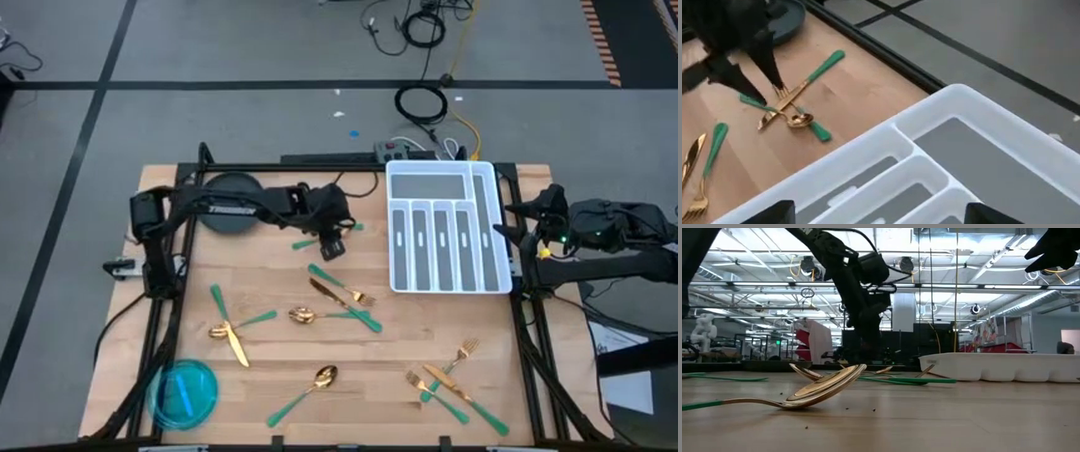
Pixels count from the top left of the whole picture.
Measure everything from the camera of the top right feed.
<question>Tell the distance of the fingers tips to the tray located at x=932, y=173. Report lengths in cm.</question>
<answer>29.9</answer>
